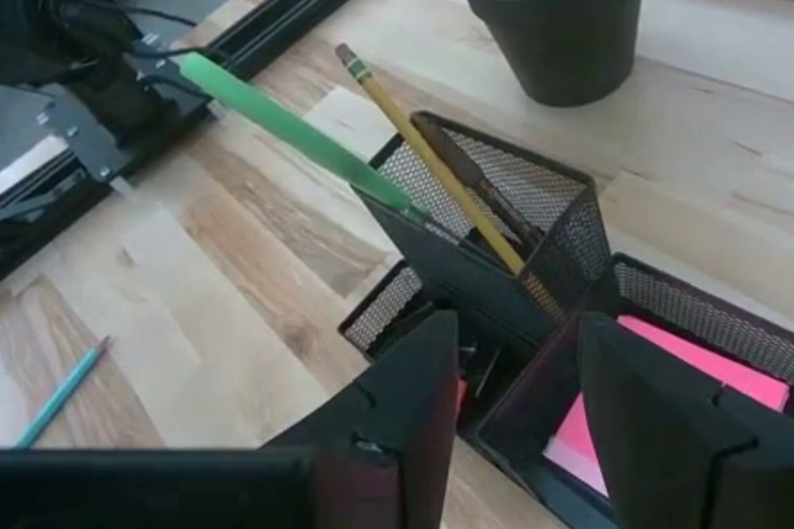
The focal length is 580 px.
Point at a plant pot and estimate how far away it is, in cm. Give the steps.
Pixel: (563, 32)
Opposite edges: (472, 8), (638, 8)
Size in pixels = 638 - 472 = 166 px
Real size ≈ 10.0 cm
Depth = focal length × real size / size in pixels = 580 × 10.0 / 166 = 34.9 cm
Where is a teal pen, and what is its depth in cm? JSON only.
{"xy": [84, 366], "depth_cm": 39.0}
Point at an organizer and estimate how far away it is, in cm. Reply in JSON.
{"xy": [531, 300], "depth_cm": 23.1}
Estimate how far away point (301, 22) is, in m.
0.578
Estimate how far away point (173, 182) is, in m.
0.496
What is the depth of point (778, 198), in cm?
31.1
